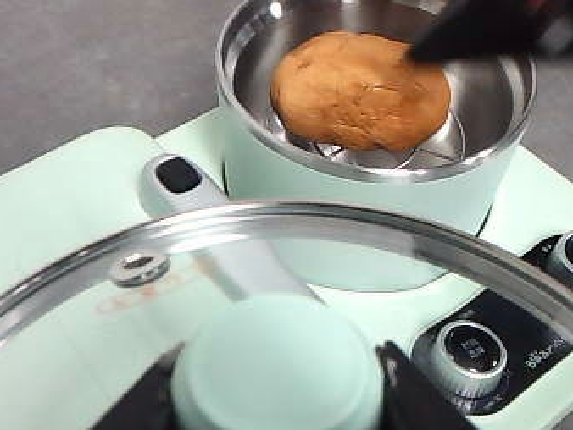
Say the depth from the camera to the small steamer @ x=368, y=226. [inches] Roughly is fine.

It's roughly 7 in from the lens.

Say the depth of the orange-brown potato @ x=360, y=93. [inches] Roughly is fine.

It's roughly 15 in from the lens.

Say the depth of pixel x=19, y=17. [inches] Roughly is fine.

It's roughly 24 in from the lens.

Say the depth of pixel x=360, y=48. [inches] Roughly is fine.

It's roughly 15 in from the lens.

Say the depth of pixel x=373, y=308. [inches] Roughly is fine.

It's roughly 15 in from the lens.

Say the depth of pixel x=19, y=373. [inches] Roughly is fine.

It's roughly 13 in from the lens.

